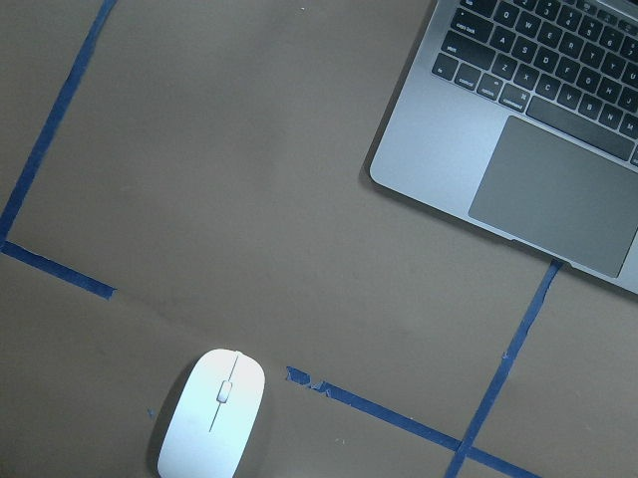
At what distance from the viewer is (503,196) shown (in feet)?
1.20

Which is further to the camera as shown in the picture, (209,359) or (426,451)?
(426,451)

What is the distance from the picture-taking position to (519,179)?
366 millimetres

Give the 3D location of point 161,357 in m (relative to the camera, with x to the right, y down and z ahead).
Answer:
(-0.120, 0.088, 0.353)

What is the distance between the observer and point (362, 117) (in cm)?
35.5

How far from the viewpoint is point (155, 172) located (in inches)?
13.59

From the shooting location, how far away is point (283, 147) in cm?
35.1

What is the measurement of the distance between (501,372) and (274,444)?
0.623 feet

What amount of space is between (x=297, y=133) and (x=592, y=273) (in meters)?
0.26

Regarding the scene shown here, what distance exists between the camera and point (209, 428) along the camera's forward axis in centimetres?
33.5

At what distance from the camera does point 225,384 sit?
33.9 centimetres

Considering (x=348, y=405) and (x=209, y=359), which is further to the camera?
(x=348, y=405)

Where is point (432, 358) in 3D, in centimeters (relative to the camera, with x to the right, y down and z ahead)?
(9.0, 9.3, 36.9)

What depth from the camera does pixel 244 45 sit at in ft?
1.13

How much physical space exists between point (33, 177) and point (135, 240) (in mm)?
85

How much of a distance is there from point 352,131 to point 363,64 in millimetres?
52

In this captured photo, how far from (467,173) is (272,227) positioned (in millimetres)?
157

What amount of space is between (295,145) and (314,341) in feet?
0.50

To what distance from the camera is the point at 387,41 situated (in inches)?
13.90

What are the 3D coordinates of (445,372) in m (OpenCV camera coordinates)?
(0.100, 0.105, 0.370)
